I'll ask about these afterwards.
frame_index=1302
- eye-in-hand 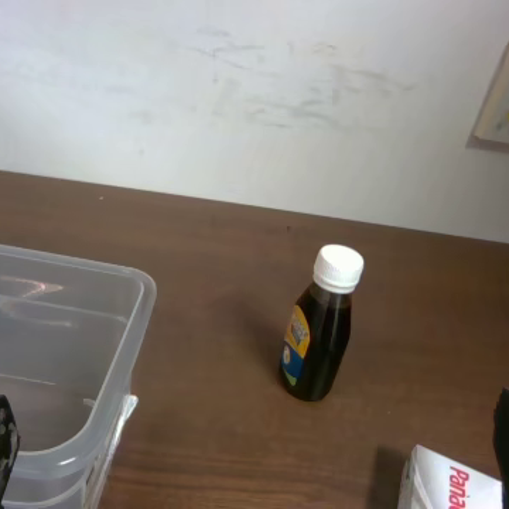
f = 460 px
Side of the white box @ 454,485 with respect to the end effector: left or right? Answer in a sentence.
To bring the tool in line with the white box @ 454,485, nudge it right.
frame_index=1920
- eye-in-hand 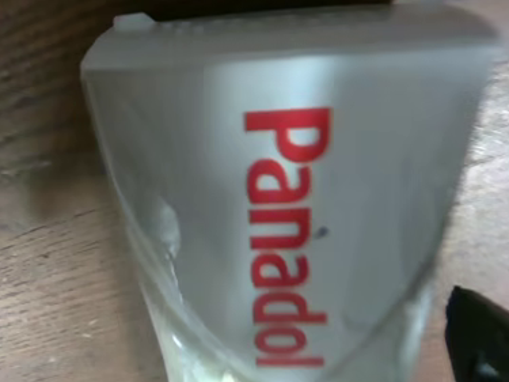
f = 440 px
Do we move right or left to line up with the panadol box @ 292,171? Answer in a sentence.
To grasp the panadol box @ 292,171, the jaws have to slide right.
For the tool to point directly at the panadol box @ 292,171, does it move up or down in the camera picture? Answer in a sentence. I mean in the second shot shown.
To be aimed dead at the panadol box @ 292,171, I should move in my camera view up.
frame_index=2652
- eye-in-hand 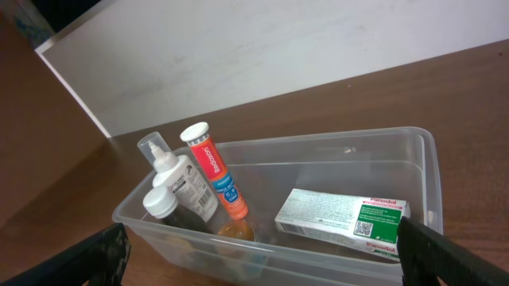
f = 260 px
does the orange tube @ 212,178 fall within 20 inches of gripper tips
Yes.
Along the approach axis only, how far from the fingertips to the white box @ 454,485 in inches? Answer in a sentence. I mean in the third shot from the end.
The remaining forward travel before the fingers are even with the white box @ 454,485 is 4.3 inches.
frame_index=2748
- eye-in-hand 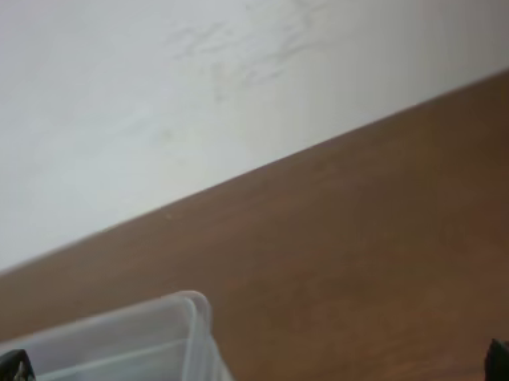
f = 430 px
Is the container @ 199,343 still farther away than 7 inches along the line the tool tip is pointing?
No.
